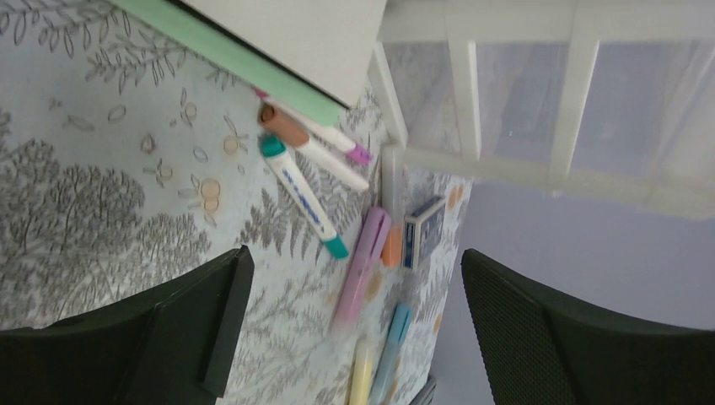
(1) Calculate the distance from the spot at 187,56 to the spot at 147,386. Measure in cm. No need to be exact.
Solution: 13 centimetres
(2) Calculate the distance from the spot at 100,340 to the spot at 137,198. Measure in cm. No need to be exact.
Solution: 10 centimetres
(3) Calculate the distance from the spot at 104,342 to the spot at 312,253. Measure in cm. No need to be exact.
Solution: 20 centimetres
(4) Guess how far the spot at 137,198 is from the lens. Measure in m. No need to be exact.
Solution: 0.14 metres
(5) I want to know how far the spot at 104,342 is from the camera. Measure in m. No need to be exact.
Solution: 0.06 metres
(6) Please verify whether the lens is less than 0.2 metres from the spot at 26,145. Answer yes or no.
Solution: yes
